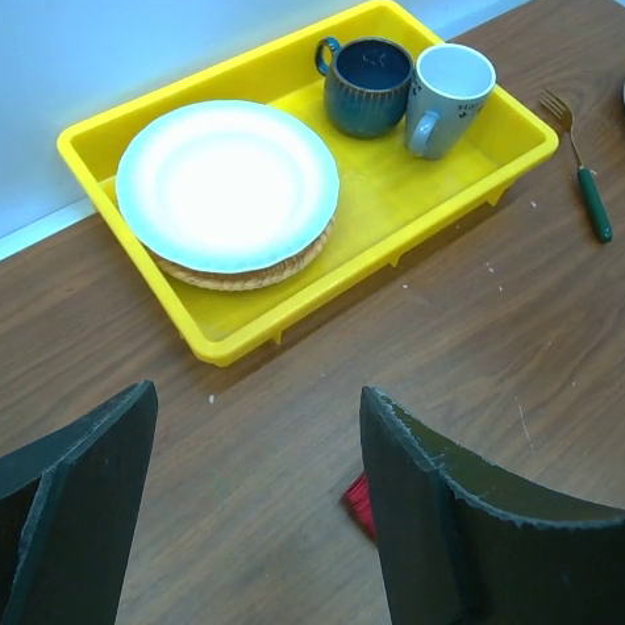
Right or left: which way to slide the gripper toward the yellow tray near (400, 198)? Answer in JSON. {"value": "right"}
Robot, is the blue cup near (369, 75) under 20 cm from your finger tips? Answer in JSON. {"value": false}
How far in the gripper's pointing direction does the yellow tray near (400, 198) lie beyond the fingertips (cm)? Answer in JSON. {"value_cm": 32.3}
